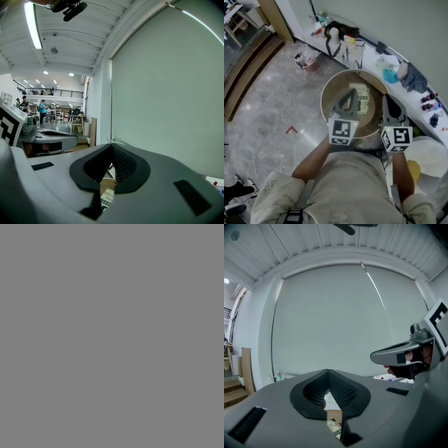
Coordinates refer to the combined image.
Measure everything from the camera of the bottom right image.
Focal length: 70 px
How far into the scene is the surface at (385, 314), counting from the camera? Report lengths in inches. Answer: Its depth is about 28.9 inches.
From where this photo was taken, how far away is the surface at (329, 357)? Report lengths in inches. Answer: I'd say 27.6 inches.
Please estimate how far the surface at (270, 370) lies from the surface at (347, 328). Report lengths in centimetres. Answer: approx 134.4 centimetres
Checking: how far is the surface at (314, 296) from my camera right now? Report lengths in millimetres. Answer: It's roughly 830 millimetres from the lens.
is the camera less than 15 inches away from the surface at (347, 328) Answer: No.
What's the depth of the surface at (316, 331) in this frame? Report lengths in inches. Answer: It's roughly 29.7 inches from the lens.
